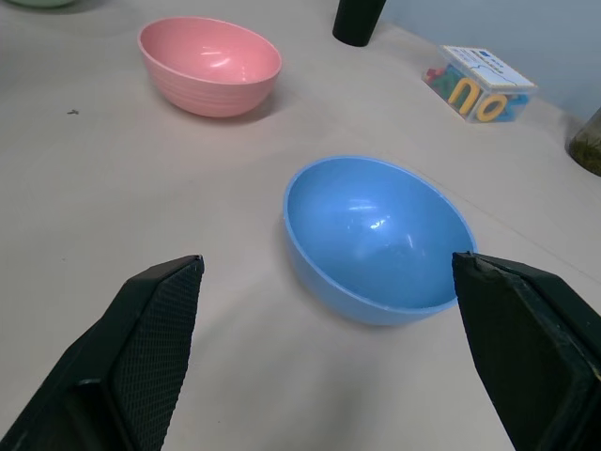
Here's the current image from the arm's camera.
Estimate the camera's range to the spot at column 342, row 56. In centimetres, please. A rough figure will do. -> 54 centimetres
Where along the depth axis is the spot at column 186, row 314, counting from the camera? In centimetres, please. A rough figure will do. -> 9 centimetres
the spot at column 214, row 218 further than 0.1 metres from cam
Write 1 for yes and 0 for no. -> 1
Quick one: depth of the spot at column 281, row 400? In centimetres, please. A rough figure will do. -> 20 centimetres
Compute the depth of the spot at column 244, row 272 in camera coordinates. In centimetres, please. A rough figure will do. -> 25 centimetres
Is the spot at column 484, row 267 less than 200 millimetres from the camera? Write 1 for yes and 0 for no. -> 1
